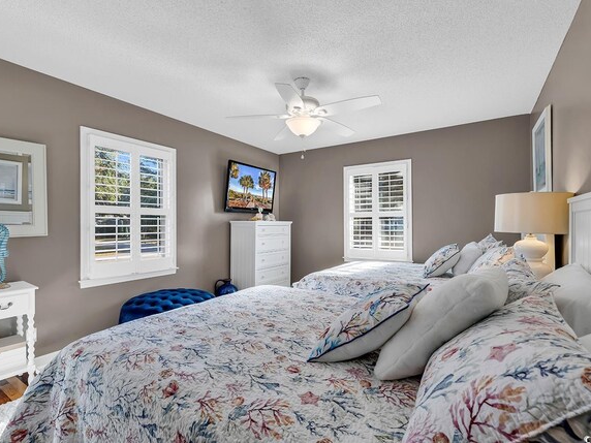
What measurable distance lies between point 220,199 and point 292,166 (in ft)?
5.32

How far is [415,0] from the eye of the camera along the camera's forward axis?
6.31 feet

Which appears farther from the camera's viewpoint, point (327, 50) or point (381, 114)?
point (381, 114)

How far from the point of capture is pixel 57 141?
9.28 feet

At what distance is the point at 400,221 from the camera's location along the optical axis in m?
4.75

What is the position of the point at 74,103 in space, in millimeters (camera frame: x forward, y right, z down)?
(2954, -2089, -1112)

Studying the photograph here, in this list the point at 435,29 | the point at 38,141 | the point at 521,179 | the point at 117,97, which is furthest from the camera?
the point at 521,179

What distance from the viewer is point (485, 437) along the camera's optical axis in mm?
572

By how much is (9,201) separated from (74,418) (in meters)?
2.13

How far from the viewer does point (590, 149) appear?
1.89 meters

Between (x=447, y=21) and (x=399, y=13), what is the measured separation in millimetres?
347

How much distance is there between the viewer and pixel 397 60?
259 cm

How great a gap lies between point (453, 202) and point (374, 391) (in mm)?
3847

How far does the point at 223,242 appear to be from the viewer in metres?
4.68

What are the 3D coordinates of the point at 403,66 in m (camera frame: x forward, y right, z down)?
(2.70, 0.89, -1.29)

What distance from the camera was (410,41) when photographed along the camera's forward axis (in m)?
2.34

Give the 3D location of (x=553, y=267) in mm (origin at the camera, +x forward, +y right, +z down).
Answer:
(2423, 1886, 342)

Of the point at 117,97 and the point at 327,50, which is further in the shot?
the point at 117,97

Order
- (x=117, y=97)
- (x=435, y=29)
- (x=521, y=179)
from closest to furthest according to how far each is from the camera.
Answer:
(x=435, y=29), (x=117, y=97), (x=521, y=179)

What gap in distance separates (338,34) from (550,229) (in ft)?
6.35

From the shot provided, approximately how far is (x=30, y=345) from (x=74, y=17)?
93.6 inches

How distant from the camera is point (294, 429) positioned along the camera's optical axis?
2.86ft
